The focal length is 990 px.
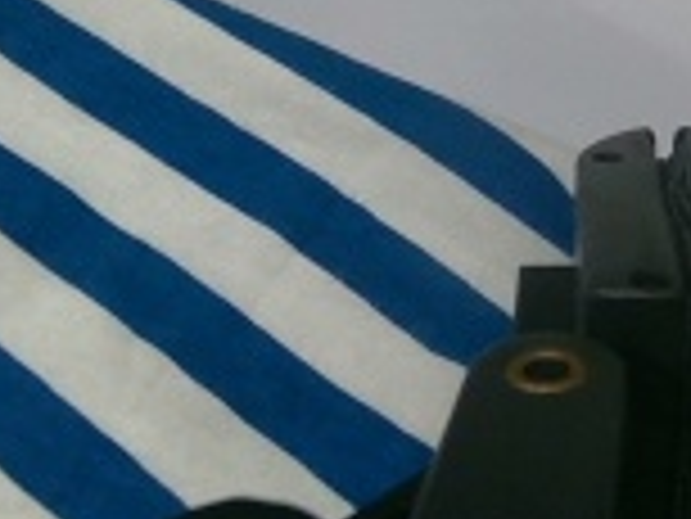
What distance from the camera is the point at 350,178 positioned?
0.489ft

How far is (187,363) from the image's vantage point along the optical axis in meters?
0.130

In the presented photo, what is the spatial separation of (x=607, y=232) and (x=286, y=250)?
0.223 feet

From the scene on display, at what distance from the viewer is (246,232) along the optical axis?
151 millimetres

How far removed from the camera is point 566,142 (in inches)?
5.89

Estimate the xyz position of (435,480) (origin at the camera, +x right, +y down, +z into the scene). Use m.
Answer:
(0.006, 0.014, 0.063)

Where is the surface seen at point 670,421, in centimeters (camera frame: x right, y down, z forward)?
(2.6, 1.4, 7.8)

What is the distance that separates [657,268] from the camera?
0.080m

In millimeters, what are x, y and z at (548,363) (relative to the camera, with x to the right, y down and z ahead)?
(15, 8, 73)

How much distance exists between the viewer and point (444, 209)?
132mm

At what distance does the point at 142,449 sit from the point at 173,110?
0.209 feet

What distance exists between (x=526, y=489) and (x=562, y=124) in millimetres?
100

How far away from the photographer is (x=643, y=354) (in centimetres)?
7.7

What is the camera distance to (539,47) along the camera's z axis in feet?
0.522

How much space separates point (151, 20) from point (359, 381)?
0.283ft

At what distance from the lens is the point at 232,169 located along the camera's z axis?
0.156 meters

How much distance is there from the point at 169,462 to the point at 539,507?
2.59 inches
